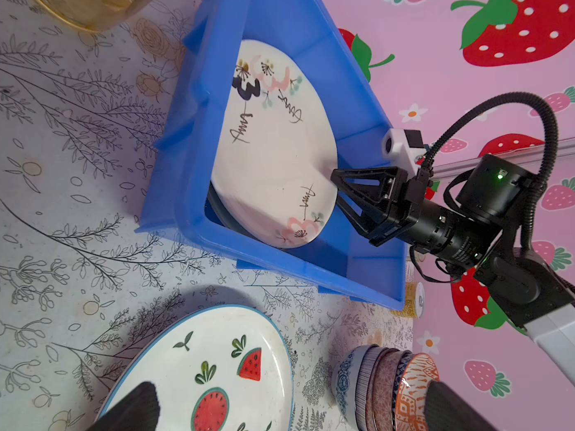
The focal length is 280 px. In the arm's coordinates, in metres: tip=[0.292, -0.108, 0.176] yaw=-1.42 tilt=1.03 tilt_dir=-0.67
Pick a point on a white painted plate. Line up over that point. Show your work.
White painted plate: at (224, 412)
Spot straight below the gripper: (108, 340)
Offset right in the image ≈ 0.102 m
Offset up in the image ≈ -0.076 m
Image right, in the arm's axes = (cos(yaw), sin(yaw)) = (cos(-1.42), sin(-1.42)) = (0.150, -0.989)
Image up, in the arm's axes = (-sin(yaw), cos(yaw)) = (0.989, 0.150)
Move = offset right × image right + offset up × image up = 0.102 × (0.150, -0.989) + (-0.076) × (0.989, 0.150) = (-0.060, -0.112) m
Goal = tip + move = (0.292, -0.108) + (-0.060, -0.112) = (0.232, -0.220) m
Distance to move = √((-0.060)² + (-0.112)²) = 0.127 m
Lined up before moving (within 0.02 m)? 0.127 ≥ 0.02, so no
